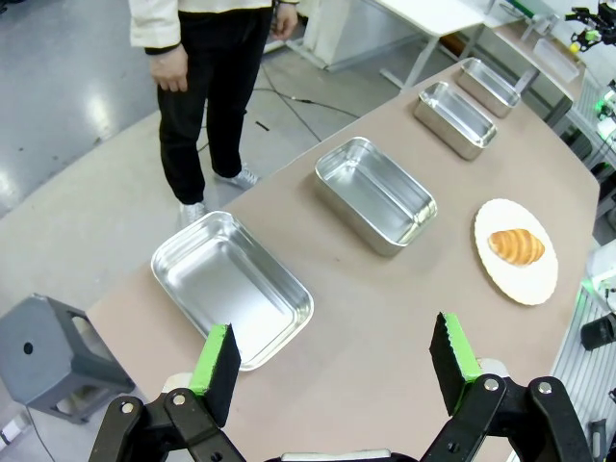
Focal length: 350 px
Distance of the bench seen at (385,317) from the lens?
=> 19.0 in
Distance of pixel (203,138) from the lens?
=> 65.9 in
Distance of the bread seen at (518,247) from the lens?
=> 22.1 in
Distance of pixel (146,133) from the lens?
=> 64.6 in
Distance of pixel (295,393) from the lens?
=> 16.0 in
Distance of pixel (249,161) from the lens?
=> 65.7 in
